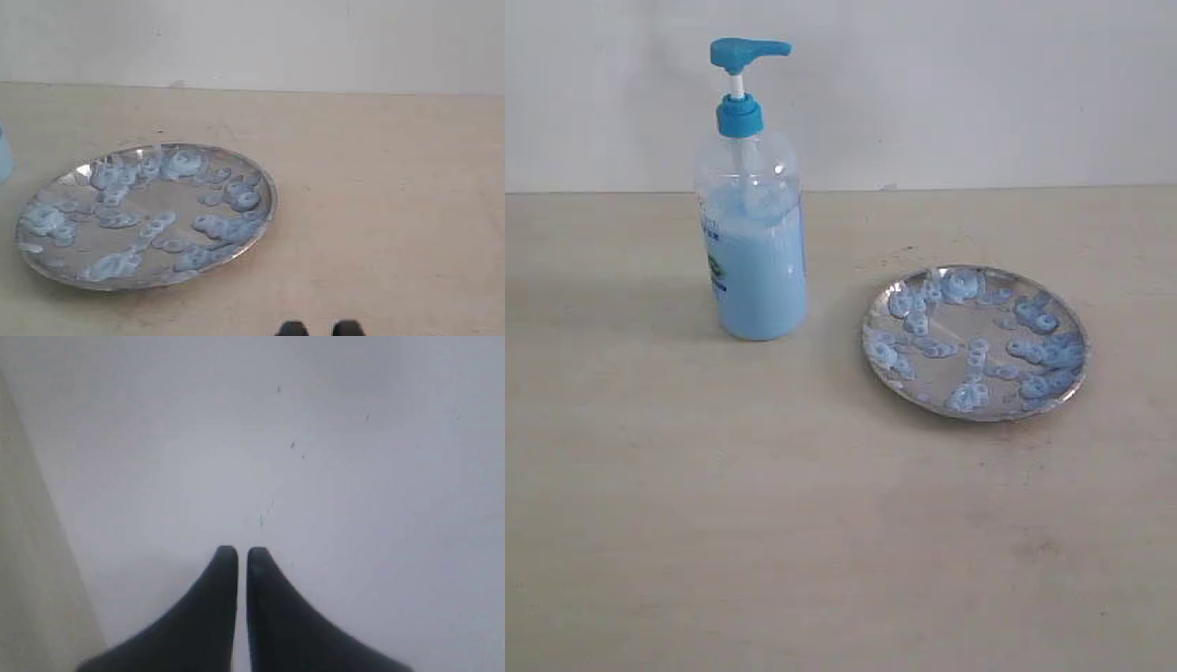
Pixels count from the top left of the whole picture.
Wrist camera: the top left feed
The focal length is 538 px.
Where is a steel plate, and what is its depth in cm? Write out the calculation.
Position in the image: (147, 216)
Edges: (15, 230), (274, 203)
Size in the image = sqrt((274 - 15)^2 + (230 - 203)^2) = 260 px
True size ≈ 19.6 cm
Distance = focal length * true size / size in the image = 538 * 19.6 / 260 = 40.6 cm
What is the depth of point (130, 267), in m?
0.397
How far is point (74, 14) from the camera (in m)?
0.616
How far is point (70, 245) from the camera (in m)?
0.417
